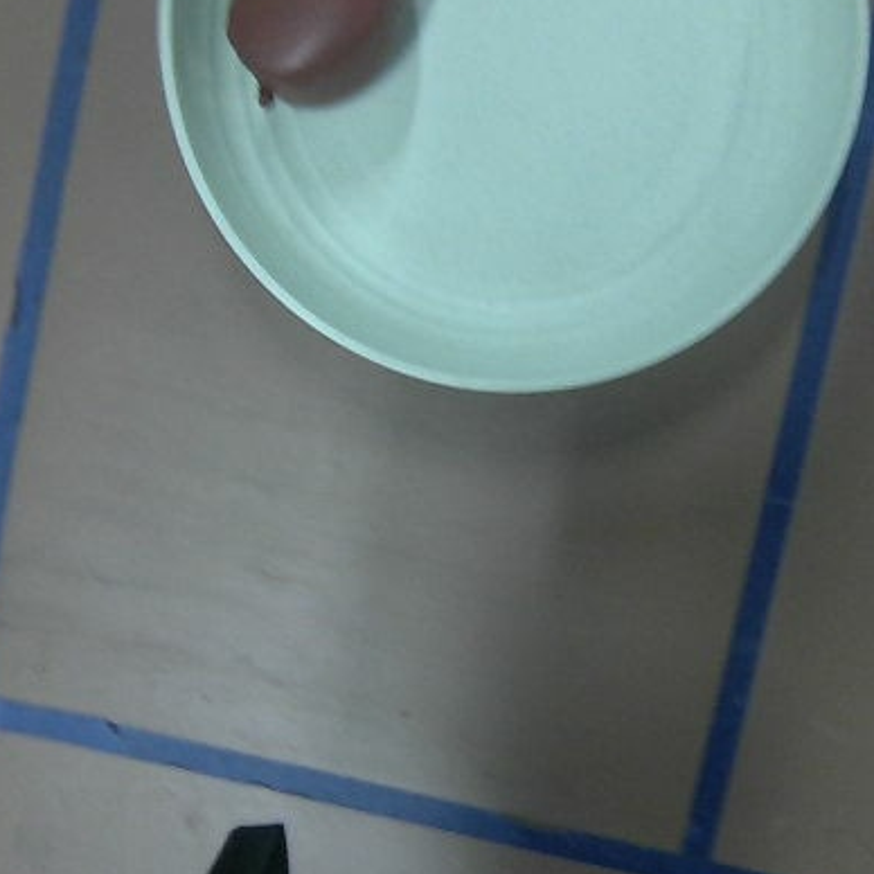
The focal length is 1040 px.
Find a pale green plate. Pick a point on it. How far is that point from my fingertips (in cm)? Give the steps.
Where the fingertips would meet: at (600, 846), depth ≈ 16.0 cm
Pale green plate: at (600, 140), depth ≈ 31.5 cm
Forward = object depth − fingertip depth = 31.5 − 16.0 = 15.5 cm
Right of the fingertips ≈ 1.1 cm
Down from the fingertips ≈ -15.7 cm
Straight-line distance = √(forward² + right² + down²) = √(15.5² + 1.1² + (-15.7)²) = 22.1 cm
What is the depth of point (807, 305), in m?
0.321
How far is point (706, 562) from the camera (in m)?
0.327
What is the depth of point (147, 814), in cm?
33.5
